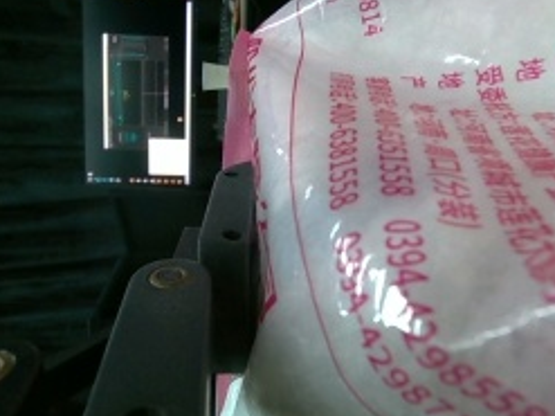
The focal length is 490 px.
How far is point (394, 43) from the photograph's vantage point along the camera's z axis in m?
0.159

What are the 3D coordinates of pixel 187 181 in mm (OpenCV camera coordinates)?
(-379, -114, 2071)

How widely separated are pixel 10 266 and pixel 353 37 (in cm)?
265.1

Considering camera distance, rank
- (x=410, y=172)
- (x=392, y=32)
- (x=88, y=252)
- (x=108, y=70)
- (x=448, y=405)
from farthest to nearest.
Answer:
(x=88, y=252)
(x=108, y=70)
(x=392, y=32)
(x=410, y=172)
(x=448, y=405)

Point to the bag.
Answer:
(506, 205)

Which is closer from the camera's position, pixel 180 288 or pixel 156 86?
pixel 180 288

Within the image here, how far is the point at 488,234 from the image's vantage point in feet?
0.247

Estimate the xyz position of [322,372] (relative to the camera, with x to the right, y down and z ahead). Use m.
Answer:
(0.007, 0.025, 0.074)

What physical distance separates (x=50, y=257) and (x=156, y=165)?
0.842 meters

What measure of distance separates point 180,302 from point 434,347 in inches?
1.46

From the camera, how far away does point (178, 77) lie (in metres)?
1.984

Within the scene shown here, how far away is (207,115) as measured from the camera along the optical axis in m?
2.029

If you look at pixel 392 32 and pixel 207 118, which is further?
pixel 207 118

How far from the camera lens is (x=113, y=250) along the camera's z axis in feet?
8.020

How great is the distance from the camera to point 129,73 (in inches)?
77.55

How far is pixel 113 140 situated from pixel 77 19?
0.685m

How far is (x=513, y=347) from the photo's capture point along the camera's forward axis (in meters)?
0.064

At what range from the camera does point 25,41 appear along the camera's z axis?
88.45 inches
